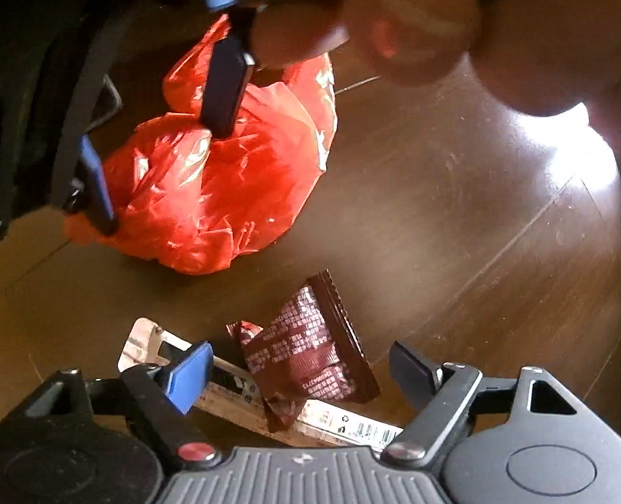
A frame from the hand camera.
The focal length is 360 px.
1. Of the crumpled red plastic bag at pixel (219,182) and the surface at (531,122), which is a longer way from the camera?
Checking the crumpled red plastic bag at pixel (219,182) against the surface at (531,122), the farther from the camera turns out to be the surface at (531,122).
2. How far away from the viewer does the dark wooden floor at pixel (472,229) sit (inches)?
Relative to the camera, the dark wooden floor at pixel (472,229) sits at a depth of 8.7 in.
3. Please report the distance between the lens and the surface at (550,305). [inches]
From the viewpoint of this photo, the surface at (550,305) is 8.7 in away.
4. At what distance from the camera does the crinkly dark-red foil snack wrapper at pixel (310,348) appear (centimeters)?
The distance from the camera to the crinkly dark-red foil snack wrapper at pixel (310,348) is 15.9 cm.
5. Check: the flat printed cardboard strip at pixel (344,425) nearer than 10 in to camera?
Yep.
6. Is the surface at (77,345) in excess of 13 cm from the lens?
Yep.
